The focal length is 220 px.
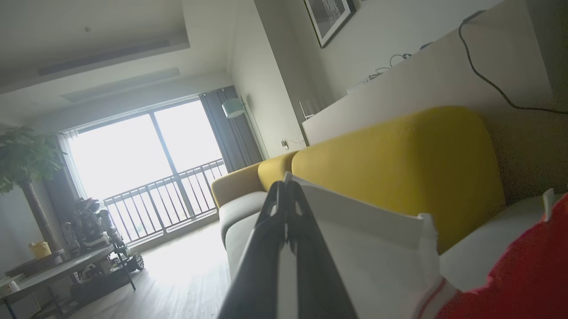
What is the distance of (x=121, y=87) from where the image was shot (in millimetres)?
3217

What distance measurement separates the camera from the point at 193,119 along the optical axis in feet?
12.677

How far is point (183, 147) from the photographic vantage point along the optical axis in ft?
12.302

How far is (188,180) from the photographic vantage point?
366.6cm

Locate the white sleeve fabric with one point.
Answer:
(377, 248)

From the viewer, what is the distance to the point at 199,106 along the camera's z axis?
154.72 inches

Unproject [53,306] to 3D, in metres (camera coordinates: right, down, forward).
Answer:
(-2.236, 1.491, 1.939)

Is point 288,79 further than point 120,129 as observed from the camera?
No

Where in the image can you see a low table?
(58, 269)

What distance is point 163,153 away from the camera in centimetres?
363.3

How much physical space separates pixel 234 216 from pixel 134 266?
155.8 centimetres

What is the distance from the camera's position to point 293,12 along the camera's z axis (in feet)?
7.019

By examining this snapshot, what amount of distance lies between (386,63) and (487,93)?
772 millimetres

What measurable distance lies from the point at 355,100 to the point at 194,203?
3.252m

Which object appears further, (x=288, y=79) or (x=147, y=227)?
(x=147, y=227)

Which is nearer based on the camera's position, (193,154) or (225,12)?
(225,12)

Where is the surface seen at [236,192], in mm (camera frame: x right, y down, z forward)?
(-585, 489, 2761)

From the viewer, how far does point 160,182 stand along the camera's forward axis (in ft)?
11.623

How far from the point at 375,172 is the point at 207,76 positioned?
12.247 feet
